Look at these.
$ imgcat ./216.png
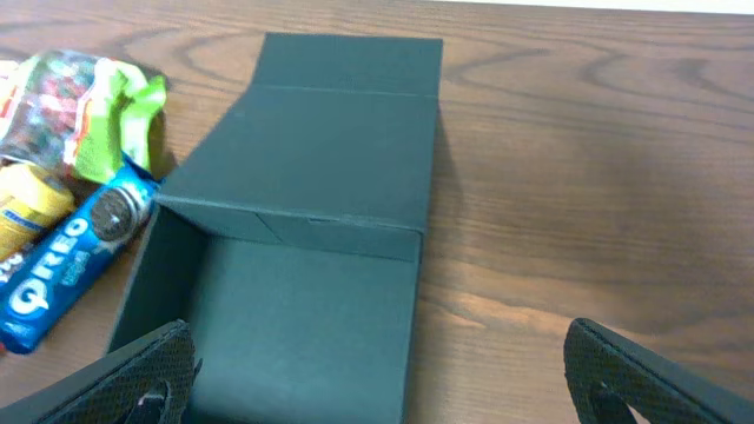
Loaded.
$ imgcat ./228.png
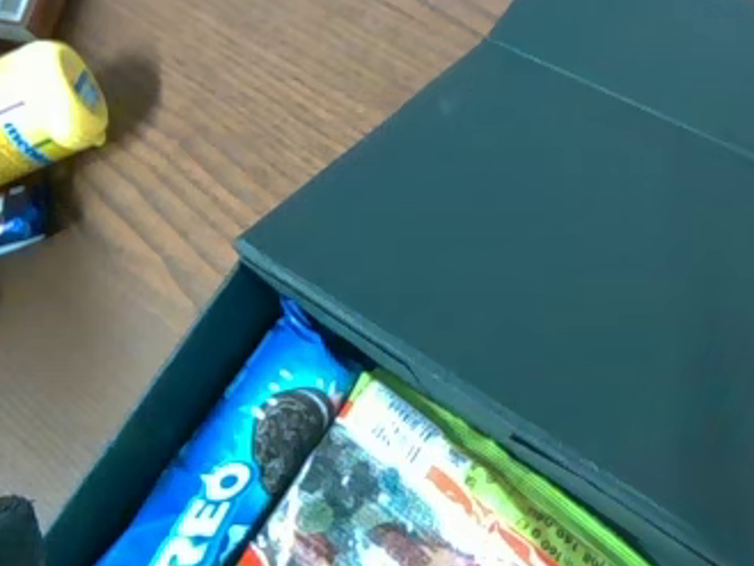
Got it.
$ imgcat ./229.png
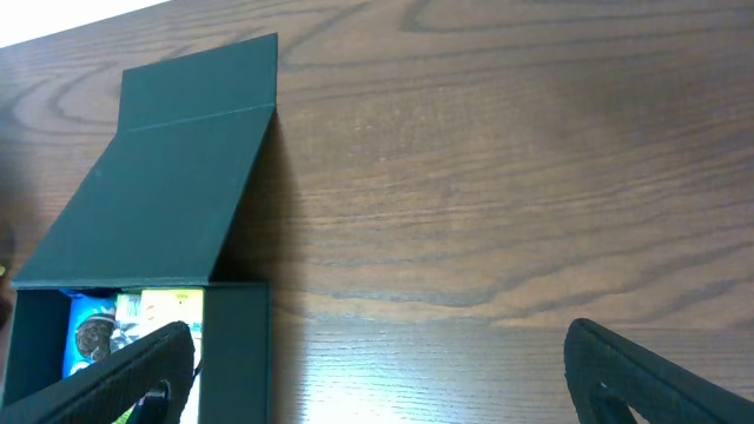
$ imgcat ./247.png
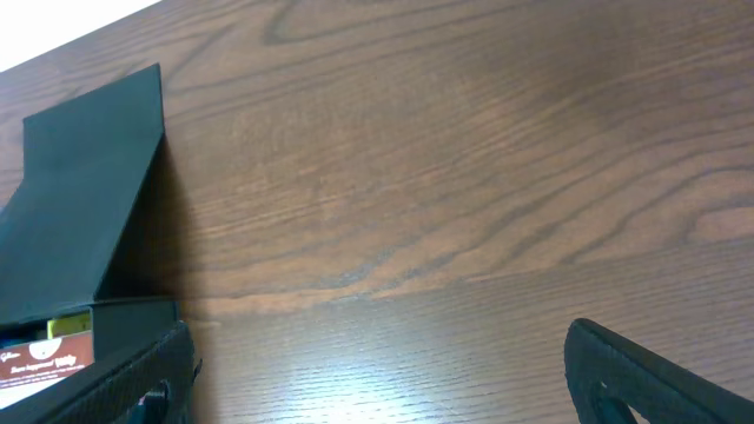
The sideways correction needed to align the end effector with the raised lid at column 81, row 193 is 28.8 centimeters left.
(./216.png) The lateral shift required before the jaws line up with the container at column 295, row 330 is 6.5 centimeters left.
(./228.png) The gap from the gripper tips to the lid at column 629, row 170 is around 25.8 centimeters.
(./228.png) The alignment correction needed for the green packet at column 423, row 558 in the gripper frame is 1.1 centimeters right and 14.2 centimeters down.
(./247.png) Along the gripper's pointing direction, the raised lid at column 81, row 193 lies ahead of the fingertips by 27.0 centimeters.
